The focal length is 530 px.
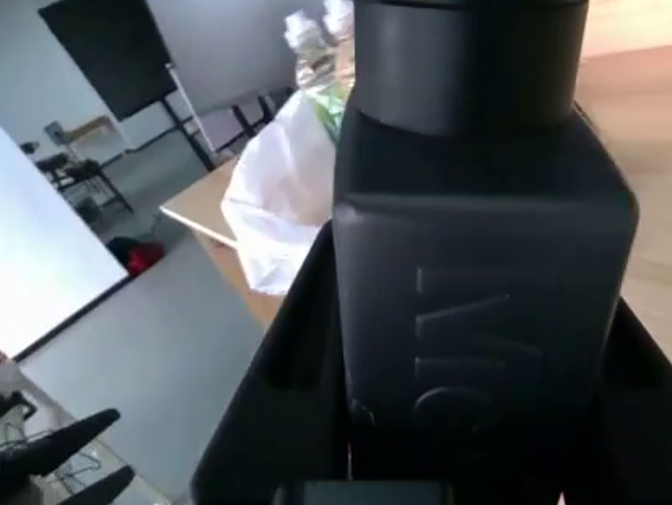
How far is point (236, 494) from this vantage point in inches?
2.58

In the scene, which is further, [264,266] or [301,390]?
[264,266]

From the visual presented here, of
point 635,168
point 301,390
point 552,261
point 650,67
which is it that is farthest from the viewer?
point 650,67

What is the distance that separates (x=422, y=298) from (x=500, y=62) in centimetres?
3.0

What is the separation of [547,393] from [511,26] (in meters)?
0.047

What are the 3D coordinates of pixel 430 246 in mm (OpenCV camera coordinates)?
(11, -1, 59)

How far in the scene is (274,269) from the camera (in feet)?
1.928

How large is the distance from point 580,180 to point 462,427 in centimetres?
3.8

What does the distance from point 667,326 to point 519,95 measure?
0.986 ft

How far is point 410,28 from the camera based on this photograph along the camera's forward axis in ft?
0.204

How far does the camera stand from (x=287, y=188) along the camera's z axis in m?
0.676

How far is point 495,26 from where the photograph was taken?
0.193 feet

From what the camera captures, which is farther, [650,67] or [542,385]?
[650,67]

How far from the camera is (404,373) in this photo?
0.070 meters

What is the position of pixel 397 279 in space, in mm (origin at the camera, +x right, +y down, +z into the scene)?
(7, 3, 62)

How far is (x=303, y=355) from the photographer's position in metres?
0.087

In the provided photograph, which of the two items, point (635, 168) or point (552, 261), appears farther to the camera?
point (635, 168)

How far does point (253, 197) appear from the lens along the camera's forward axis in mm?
650

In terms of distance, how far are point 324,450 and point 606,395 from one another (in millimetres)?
42

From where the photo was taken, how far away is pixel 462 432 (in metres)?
0.075

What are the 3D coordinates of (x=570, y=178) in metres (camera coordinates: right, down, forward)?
(0.027, -0.009, 0.059)

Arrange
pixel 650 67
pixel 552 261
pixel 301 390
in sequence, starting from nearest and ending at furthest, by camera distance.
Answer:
1. pixel 552 261
2. pixel 301 390
3. pixel 650 67

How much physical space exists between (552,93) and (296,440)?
0.184 feet
